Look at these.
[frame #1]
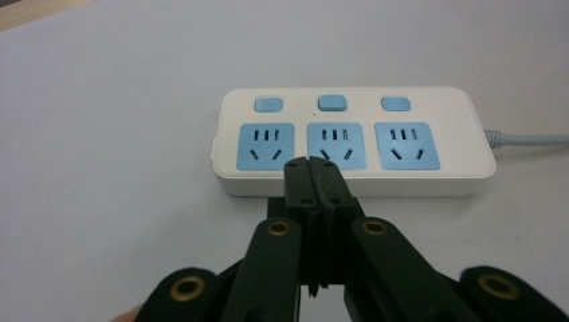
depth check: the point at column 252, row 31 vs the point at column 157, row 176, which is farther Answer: The point at column 252, row 31.
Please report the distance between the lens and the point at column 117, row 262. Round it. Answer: Approx. 18 centimeters.
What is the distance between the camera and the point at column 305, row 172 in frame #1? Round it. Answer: Approx. 10 centimeters.
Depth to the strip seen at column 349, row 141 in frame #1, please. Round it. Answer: Approx. 18 centimeters.
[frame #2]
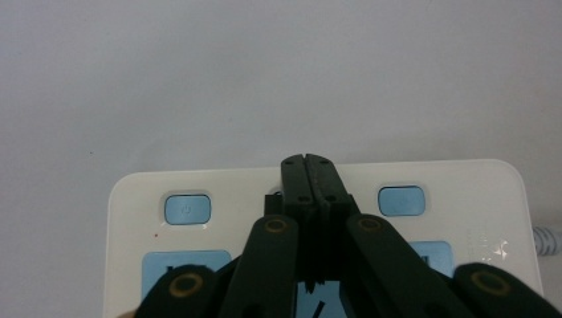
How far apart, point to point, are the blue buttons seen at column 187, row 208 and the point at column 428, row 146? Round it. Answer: Approx. 12 centimeters.
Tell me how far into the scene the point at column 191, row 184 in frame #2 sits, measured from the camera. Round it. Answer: Approx. 11 centimeters.
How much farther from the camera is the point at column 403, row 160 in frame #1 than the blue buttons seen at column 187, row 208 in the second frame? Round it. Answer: 6 centimeters.
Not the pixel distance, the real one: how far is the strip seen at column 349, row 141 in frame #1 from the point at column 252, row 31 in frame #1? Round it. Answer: Approx. 17 centimeters.
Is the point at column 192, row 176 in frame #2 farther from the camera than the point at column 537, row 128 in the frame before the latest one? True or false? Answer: False.
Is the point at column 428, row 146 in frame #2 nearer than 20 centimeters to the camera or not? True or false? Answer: True.
